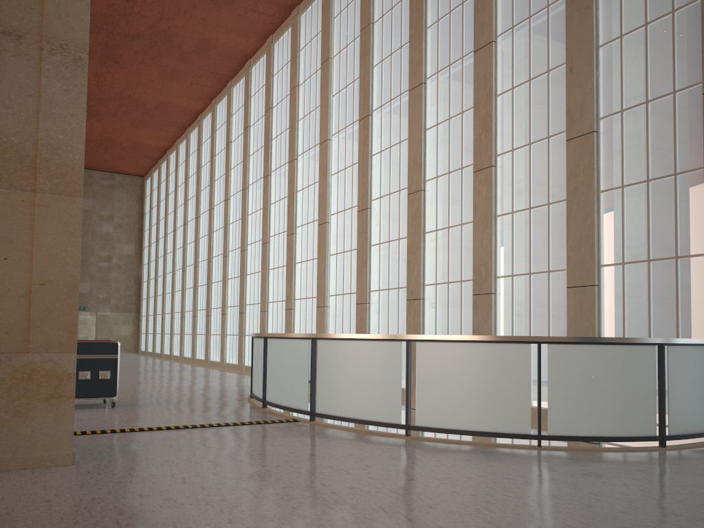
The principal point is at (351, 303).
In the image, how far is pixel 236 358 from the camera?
34838mm

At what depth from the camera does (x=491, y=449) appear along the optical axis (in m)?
9.47

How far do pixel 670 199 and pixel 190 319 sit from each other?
120ft

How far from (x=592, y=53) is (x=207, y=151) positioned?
3224 centimetres

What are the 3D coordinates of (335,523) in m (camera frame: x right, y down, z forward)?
(-0.16, 2.02, 5.60)

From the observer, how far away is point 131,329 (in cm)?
5977

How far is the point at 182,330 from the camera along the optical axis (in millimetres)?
45237

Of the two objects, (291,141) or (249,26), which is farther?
(249,26)

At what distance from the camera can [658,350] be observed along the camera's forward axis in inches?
387

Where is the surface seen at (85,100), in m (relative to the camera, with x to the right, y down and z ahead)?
(-3.58, -2.73, 8.18)

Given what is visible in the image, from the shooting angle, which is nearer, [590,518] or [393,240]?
[590,518]

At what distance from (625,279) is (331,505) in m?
9.56

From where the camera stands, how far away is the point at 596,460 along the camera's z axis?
8.73 meters

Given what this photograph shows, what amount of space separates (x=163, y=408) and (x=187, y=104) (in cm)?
3245

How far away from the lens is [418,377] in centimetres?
1044

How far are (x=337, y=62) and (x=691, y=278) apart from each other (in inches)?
711

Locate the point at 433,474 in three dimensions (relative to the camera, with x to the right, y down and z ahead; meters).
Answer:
(1.03, 2.15, 7.69)

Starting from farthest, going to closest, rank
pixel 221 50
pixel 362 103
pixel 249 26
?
pixel 221 50 → pixel 249 26 → pixel 362 103

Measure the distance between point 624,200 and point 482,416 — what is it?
6.47 metres

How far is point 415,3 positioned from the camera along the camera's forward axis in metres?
20.2

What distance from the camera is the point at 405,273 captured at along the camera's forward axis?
801 inches

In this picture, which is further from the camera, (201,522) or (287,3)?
(287,3)

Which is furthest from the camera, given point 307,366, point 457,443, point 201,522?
point 307,366
